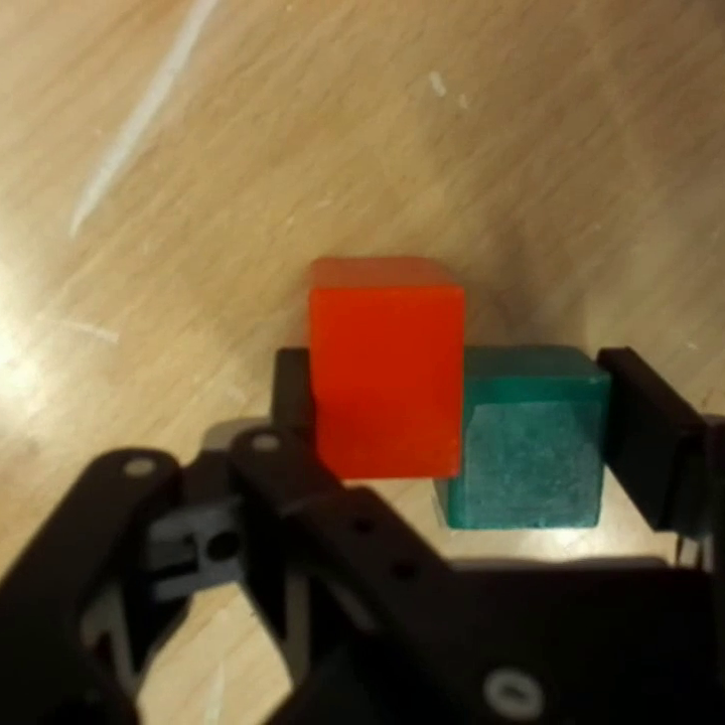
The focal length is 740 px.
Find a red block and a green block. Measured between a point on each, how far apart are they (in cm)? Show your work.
Red block: pixel (387, 303), depth ≈ 13.0 cm
Green block: pixel (530, 481), depth ≈ 14.9 cm
Gap across the image ≈ 4.6 cm
Depth gap = 14.9 - 13.0 = 1.9 cm
Distance = sqrt(gap across the image^2 + depth gap^2) = sqrt(4.6^2 + 1.9^2) = 5.0 cm
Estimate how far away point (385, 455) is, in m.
0.137
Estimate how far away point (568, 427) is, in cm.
14.6
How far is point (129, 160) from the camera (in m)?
0.153
